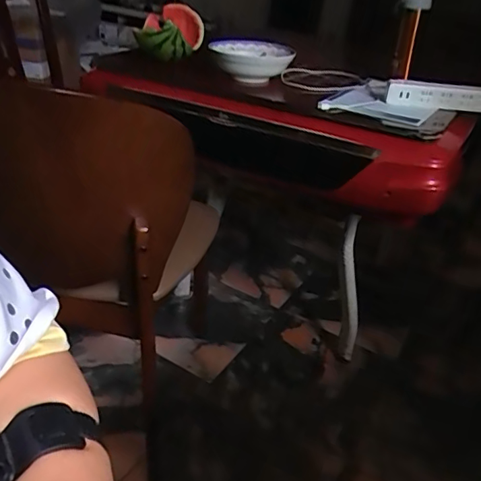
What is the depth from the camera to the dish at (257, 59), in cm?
115.9
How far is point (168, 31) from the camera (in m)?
1.154
